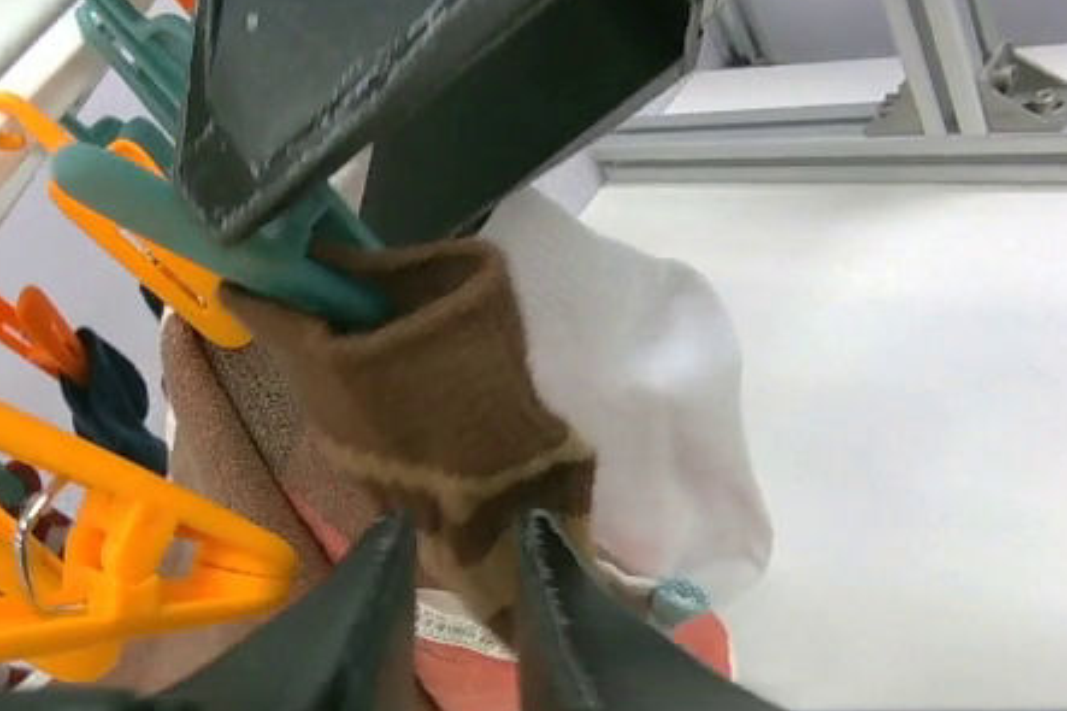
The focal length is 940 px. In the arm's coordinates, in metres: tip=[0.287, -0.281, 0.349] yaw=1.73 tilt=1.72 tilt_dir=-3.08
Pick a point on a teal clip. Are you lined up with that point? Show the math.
Teal clip: pixel (268, 266)
Where the gripper would land if lowered straight down: (461, 534)
Gap right in the picture ≈ -0.003 m
Gap up in the picture ≈ 0.016 m
Picture right, in the arm's axes = (cos(yaw), sin(yaw)) = (cos(1.73), sin(1.73)) = (-0.159, 0.987)
Picture up, in the arm's axes = (-sin(yaw), cos(yaw)) = (-0.987, -0.159)
Move = gap right × picture right + gap up × picture up = -0.003 × (-0.159, 0.987) + 0.016 × (-0.987, -0.159) = (-0.015, -0.006) m
New position = tip + move = (0.287, -0.281) + (-0.015, -0.006) = (0.272, -0.287) m
Distance to move = √((-0.015)² + (-0.006)²) = 0.016 m
Lined up (within 0.02 m)? 0.016 < 0.02, so yes
